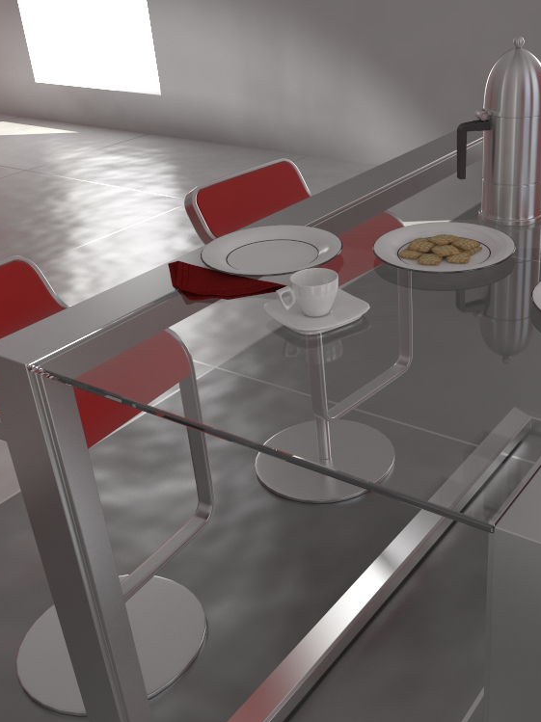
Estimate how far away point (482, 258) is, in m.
1.29
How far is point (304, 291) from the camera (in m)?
1.08
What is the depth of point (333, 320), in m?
1.11
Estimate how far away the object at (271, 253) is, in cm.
131.4
